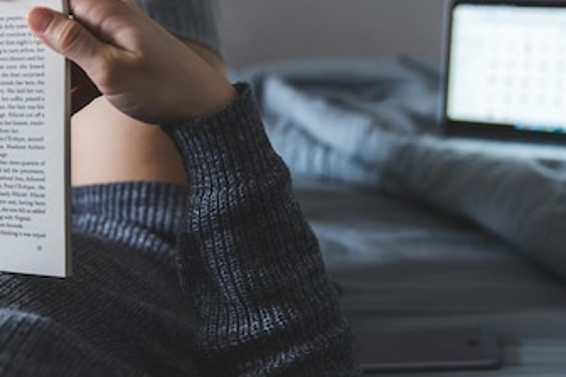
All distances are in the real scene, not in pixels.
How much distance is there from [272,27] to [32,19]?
1827mm

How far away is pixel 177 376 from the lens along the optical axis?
25.8 inches

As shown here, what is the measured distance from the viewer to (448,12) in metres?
1.60

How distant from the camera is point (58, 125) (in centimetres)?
54

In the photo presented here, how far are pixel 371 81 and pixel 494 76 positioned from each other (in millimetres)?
336

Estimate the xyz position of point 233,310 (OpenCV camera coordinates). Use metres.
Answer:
(-0.03, 0.08, 0.62)

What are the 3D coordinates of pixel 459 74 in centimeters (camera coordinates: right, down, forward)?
(29, -19, 159)

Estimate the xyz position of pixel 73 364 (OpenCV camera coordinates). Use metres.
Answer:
(-0.11, 0.10, 0.51)

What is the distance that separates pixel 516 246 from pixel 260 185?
0.57 metres

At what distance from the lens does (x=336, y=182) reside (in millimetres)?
1407

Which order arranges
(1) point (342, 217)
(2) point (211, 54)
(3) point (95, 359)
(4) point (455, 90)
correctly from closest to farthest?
(3) point (95, 359)
(2) point (211, 54)
(1) point (342, 217)
(4) point (455, 90)

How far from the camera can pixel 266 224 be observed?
0.61 m

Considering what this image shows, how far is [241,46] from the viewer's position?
2329 millimetres

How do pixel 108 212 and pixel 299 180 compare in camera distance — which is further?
pixel 299 180

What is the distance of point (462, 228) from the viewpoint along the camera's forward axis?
1.22 metres

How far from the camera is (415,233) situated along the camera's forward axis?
3.85 feet

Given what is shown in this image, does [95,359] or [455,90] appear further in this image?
[455,90]

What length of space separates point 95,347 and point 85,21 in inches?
7.6

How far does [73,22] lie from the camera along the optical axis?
20.9 inches

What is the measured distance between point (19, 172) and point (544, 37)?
117cm

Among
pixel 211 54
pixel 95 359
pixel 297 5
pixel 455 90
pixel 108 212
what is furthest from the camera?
pixel 297 5

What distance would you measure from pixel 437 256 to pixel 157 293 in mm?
469

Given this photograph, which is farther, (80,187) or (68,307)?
(80,187)
